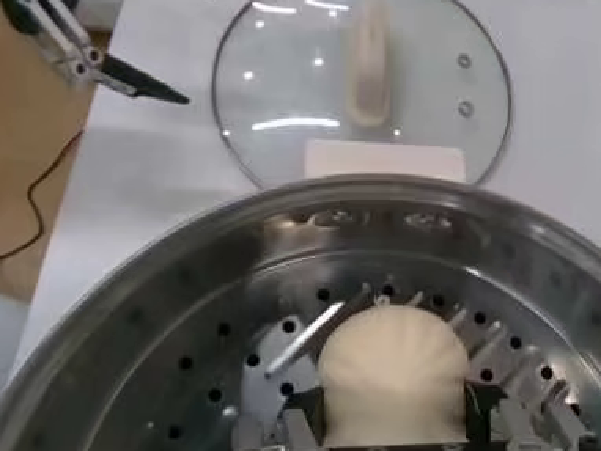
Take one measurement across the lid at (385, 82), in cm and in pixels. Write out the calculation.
Actual size: about 27.6 cm
Endpoints: (212, 85), (507, 80)
Size in the image = sqrt((507 - 212)^2 + (85 - 80)^2) = 295 px
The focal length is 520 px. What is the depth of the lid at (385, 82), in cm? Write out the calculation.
Distance = focal length * actual size / size in the image = 520 * 27.6 / 295 = 48.7 cm
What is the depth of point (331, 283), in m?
0.28
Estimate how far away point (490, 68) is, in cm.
49.6
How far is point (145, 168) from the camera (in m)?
0.45
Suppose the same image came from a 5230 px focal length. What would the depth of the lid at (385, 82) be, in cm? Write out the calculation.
Distance = focal length * actual size / size in the image = 5230 * 27.6 / 295 = 489.3 cm
